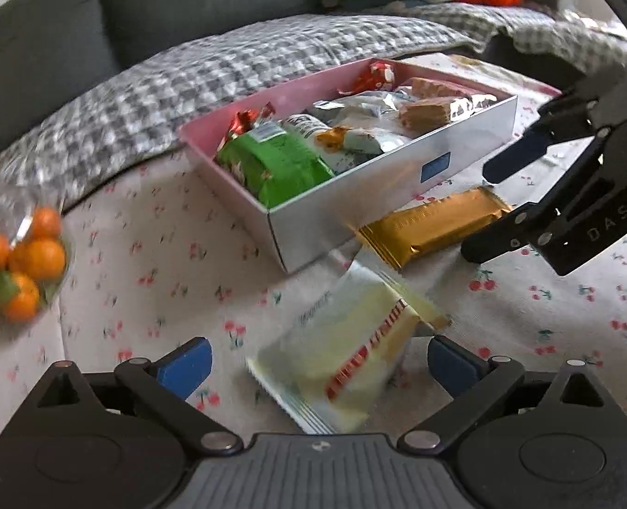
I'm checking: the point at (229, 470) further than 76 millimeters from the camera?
No
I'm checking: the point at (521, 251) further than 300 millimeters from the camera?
No
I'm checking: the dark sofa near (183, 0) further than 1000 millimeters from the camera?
No
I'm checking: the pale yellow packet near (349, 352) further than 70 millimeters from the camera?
Yes
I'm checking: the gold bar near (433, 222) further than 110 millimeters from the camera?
Yes
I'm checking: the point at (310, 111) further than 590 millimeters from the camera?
No
